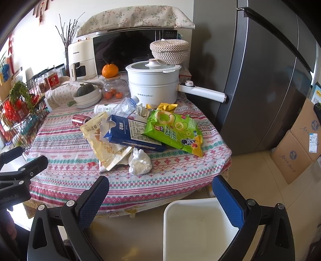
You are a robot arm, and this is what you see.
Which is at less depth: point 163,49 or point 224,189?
point 224,189
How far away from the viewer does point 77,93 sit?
50.3 centimeters
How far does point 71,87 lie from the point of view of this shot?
58.4 centimeters
